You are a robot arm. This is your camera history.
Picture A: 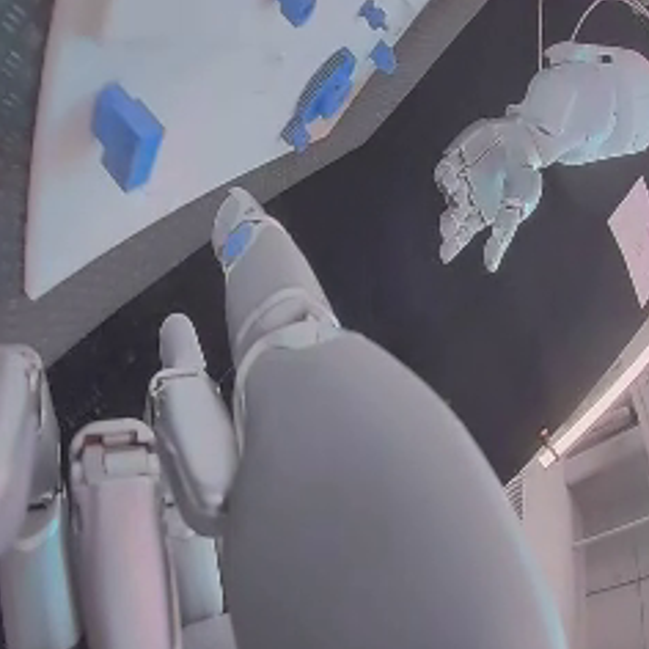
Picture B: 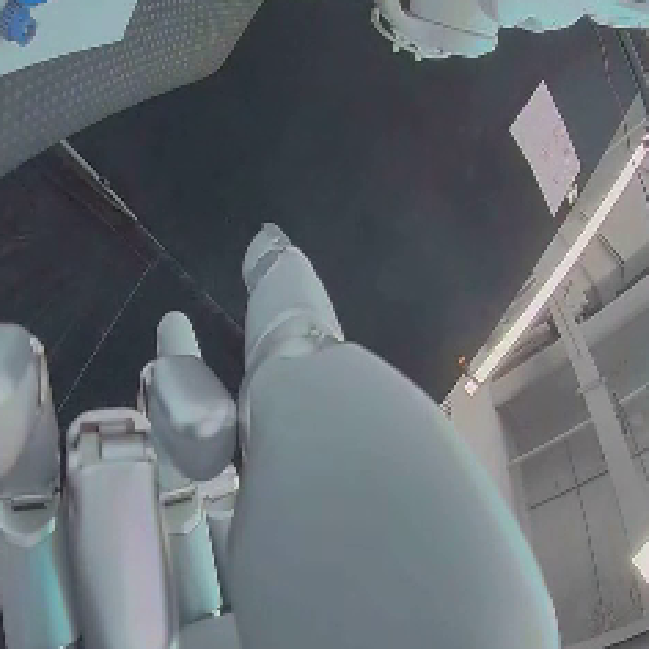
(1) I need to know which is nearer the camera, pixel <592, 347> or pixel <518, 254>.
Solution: Pixel <518, 254>.
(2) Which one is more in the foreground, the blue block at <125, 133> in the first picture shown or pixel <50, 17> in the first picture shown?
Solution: Pixel <50, 17> in the first picture shown.
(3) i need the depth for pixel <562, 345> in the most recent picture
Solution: 289.1 cm.
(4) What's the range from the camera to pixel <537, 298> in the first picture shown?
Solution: 112.9 cm.
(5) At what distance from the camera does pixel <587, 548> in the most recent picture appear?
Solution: 208.3 cm.
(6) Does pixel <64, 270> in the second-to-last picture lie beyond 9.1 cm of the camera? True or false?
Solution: True.
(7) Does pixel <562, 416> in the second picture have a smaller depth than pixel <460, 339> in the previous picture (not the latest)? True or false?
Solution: False.
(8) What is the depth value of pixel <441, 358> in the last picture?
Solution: 125.5 cm.
